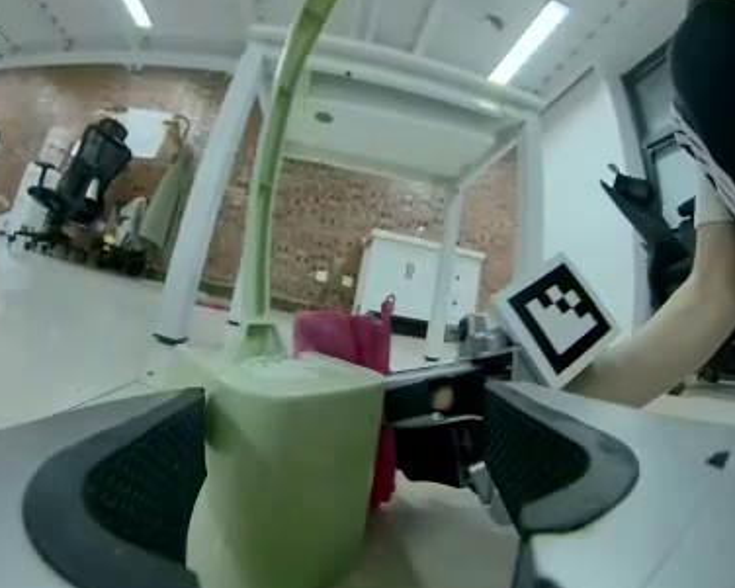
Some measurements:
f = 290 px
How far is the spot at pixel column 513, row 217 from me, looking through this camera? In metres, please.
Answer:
3.11 m
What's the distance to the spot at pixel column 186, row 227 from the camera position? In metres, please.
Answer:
0.50 m
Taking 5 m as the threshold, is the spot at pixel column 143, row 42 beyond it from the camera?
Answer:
no
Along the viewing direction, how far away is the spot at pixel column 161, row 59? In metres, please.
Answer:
2.32 m
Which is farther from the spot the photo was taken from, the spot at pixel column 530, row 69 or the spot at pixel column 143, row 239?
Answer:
the spot at pixel column 530, row 69
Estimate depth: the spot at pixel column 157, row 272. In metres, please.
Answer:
2.33 m
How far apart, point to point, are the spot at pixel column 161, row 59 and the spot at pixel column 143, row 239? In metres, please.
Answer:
2.50 m
